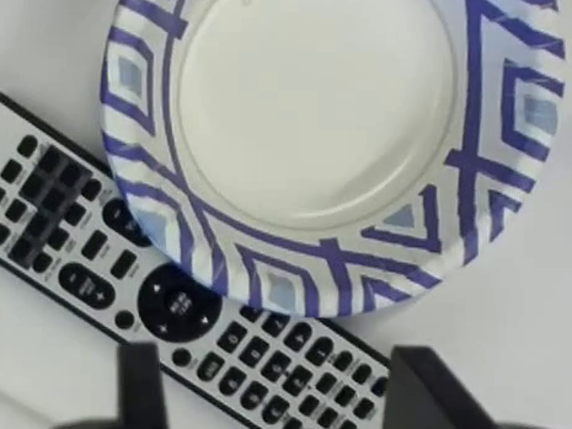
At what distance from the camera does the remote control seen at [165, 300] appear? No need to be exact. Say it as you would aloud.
three hundred sixteen millimetres
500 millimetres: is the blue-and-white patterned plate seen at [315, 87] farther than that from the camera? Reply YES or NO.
NO
